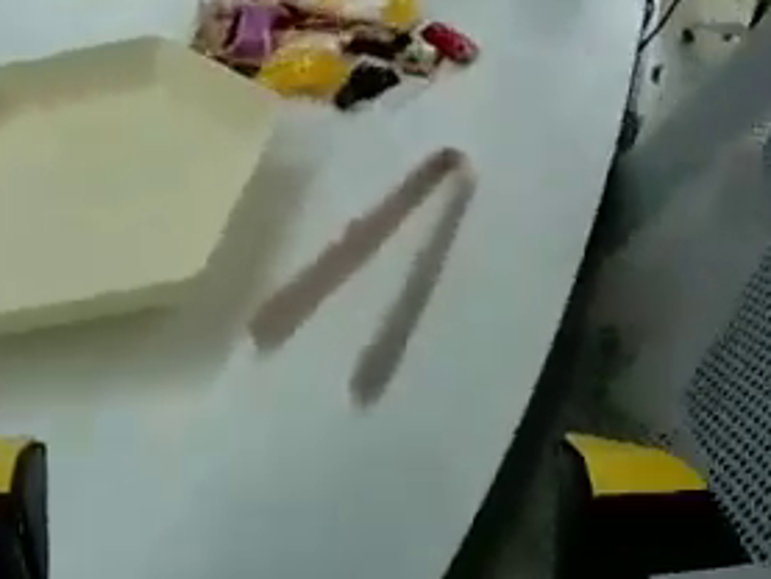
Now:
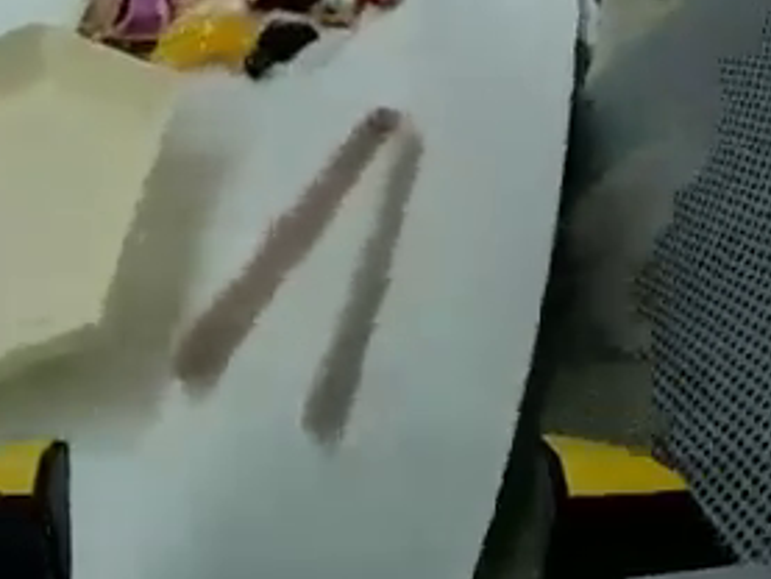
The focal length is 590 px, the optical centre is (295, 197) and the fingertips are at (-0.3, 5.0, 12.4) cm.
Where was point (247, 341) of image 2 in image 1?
[311, 317]
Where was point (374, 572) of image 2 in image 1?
[387, 515]
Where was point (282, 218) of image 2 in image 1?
[351, 225]
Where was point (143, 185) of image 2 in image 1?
[245, 182]
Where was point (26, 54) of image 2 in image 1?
[142, 60]
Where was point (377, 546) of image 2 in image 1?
[393, 495]
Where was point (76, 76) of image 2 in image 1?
[186, 86]
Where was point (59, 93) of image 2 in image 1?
[170, 98]
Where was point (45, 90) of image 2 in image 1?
[157, 94]
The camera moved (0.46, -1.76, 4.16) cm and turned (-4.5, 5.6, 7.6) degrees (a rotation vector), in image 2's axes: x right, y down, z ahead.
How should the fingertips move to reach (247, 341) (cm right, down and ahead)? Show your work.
Same point in image 1: (311, 317)
Lens distortion: small
With the camera's turn undone = (311, 317) rotated by (4.5, -5.6, -7.6) degrees = (266, 270)
Parallax in y = 270 - 341 = -71 px
Pixels from centre = 270 - 197 = 73 px
Depth = (focal length * move down - pixels from centre * move ahead) / parallax = (590 * (-1.76) - 73 * 4.16) / (-71) = (-1038.4 - 303.68) / (-71) = -1342.08 / (-71) = 18.9 cm
Right of the camera = (x - centre x) * depth / focal length = (247 - 295) * 18.9 / 590 = -1.5 cm
Down from the camera = (y - centre y) * depth / focal length = (341 - 197) * 18.9 / 590 = 4.6 cm
From the fingertips = (right, down, depth) - fingertips = (-1.5, 4.6, 18.9) - (-0.3, 5.0, 12.4) = (-1.2, -0.4, 6.5) cm
Would the fingertips close on that exact spot? no
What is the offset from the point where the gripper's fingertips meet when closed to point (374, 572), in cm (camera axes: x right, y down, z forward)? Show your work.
Same point in image 1: (387, 515)
Lens distortion: too large to triangulate
Depth by eye ~ 13.6 cm
Right of the camera ~ 2.1 cm
Down from the camera ~ 10.2 cm
From the fingertips = (right, down, depth) - fingertips = (2.1, 10.2, 13.6) - (-0.3, 5.0, 12.4) = (2.4, 5.2, 1.2) cm
Would the fingertips close on that exact spot? no
